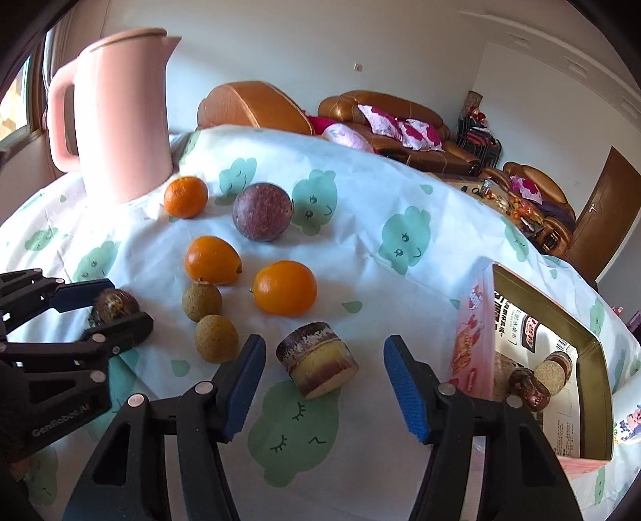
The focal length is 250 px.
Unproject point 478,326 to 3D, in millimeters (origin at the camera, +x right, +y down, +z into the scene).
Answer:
(102, 33, 137)

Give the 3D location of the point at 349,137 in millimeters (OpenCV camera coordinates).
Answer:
(131, -704, 1104)

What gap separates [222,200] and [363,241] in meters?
0.155

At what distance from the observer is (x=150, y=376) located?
108 mm

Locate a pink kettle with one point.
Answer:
[124, 120]

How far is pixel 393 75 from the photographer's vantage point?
2125mm

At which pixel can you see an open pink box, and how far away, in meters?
[473, 341], 0.134 meters

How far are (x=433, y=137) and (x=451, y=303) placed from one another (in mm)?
2986

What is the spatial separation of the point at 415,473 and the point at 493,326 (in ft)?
0.314

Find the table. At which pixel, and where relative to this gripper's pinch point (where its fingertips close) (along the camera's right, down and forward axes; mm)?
(361,180), offset (34, -124, 83)

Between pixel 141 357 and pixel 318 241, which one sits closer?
pixel 141 357

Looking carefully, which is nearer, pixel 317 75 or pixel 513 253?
pixel 513 253

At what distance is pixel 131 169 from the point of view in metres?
0.203

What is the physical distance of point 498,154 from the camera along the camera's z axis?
2865mm

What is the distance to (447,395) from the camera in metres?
0.067

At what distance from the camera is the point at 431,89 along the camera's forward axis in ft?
8.141

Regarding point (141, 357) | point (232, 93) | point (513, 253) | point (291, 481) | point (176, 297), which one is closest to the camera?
point (291, 481)

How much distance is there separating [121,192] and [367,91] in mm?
2729

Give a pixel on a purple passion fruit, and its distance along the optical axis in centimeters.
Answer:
[263,211], 17.5 centimeters

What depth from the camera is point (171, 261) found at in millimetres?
169

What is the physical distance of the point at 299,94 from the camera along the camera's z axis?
190.3 cm
